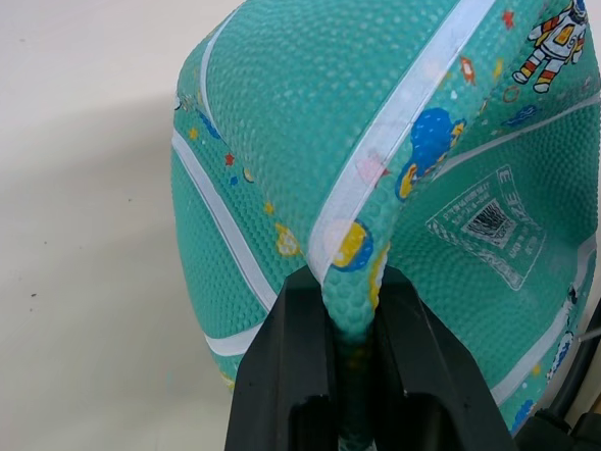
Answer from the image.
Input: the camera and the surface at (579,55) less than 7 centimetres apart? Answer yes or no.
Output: no
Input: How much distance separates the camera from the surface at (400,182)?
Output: 7.0 centimetres
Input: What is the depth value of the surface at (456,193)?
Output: 15.1 centimetres
